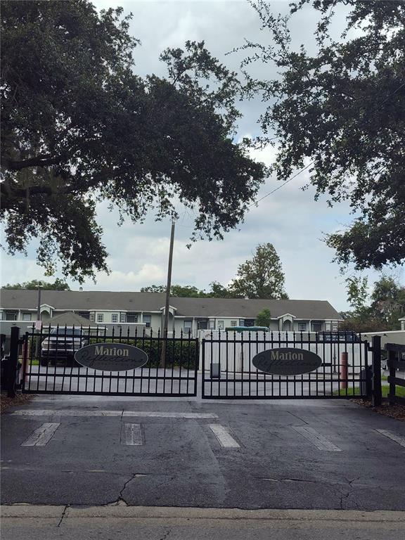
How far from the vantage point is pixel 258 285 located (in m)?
76.0

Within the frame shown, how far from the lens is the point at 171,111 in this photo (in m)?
13.1

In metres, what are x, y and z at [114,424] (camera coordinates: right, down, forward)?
(-1.64, 2.87, 10.41)

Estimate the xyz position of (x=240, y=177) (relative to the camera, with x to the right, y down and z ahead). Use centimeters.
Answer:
(96, -235, 1423)

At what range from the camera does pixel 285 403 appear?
46.0 ft

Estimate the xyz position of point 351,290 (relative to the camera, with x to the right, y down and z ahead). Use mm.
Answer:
(15062, 2101, 56750)

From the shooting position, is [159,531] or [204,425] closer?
[159,531]

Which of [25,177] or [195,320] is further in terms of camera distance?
[195,320]

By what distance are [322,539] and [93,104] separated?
9462mm

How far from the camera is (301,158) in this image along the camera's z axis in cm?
1465

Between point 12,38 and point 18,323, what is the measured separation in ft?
116

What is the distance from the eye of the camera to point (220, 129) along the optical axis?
13578 mm

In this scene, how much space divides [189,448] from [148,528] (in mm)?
3274

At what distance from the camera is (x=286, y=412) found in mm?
12516

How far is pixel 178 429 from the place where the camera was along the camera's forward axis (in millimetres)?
10180

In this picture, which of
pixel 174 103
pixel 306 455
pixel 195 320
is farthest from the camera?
pixel 195 320

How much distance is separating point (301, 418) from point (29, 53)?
9.34 metres

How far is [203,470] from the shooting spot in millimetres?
7363

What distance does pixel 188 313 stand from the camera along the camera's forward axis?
56500 mm

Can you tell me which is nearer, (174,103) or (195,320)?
(174,103)

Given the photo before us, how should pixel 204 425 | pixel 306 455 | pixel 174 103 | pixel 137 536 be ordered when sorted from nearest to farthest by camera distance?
pixel 137 536 → pixel 306 455 → pixel 204 425 → pixel 174 103

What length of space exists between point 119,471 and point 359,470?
3.22 metres

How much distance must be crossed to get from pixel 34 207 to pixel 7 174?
3.95ft
